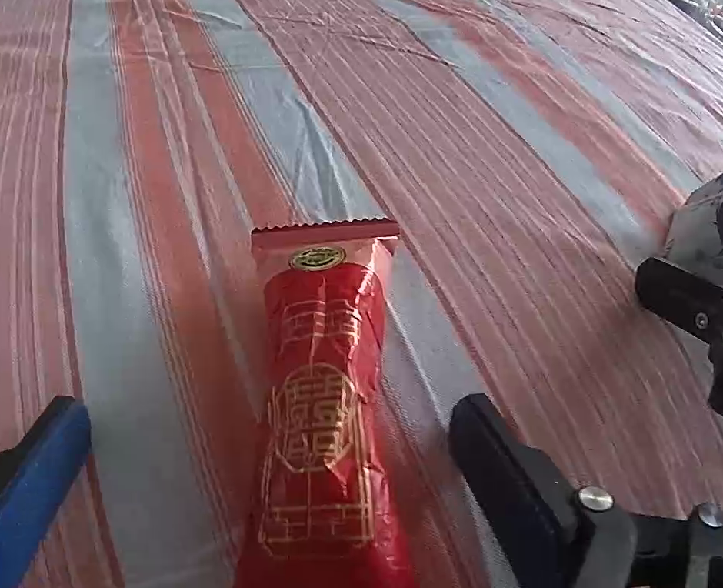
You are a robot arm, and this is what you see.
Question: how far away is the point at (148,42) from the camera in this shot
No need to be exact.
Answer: 205 millimeters.

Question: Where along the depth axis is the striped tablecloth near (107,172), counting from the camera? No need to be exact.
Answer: 152 millimeters.

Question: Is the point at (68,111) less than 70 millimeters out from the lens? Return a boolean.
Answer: False

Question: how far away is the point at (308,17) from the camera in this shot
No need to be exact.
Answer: 234 millimeters.

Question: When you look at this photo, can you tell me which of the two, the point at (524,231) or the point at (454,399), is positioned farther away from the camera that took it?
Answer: The point at (524,231).

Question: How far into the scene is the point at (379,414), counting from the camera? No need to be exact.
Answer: 119 millimeters.

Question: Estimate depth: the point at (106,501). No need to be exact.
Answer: 94 millimeters.

